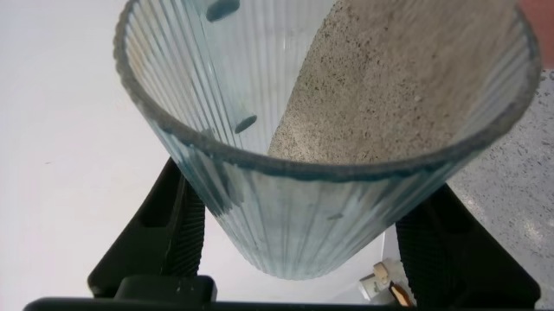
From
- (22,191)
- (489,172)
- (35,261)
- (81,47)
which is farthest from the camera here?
(35,261)

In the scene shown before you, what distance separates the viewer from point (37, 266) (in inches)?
18.69

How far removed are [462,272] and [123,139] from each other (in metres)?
0.422

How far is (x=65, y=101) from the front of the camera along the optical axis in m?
0.345

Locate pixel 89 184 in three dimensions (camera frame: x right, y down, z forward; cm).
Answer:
(-27.4, 4.5, 41.7)

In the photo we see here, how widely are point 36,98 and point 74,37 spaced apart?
9.1 centimetres

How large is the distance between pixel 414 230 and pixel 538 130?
0.579 ft

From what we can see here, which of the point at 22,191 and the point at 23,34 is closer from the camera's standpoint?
the point at 23,34

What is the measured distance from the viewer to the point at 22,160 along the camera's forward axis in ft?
1.206

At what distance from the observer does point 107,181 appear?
0.425 meters

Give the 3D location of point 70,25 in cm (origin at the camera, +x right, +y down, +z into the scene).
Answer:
(-22.2, -14.2, 30.5)

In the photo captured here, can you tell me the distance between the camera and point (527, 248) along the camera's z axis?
26.2 cm

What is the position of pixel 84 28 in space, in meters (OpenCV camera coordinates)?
(-0.210, -0.142, 0.310)

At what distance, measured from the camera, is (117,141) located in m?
0.395

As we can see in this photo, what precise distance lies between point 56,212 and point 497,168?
568 millimetres

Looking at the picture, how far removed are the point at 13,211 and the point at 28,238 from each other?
6.0 cm

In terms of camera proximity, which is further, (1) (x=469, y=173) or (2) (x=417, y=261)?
(1) (x=469, y=173)

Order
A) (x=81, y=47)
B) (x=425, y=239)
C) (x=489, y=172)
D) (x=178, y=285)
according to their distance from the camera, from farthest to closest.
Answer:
(x=81, y=47), (x=489, y=172), (x=425, y=239), (x=178, y=285)

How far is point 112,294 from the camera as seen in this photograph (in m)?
0.065

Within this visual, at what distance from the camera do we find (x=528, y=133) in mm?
201

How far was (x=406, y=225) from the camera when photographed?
0.313ft

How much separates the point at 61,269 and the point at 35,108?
1.038 ft
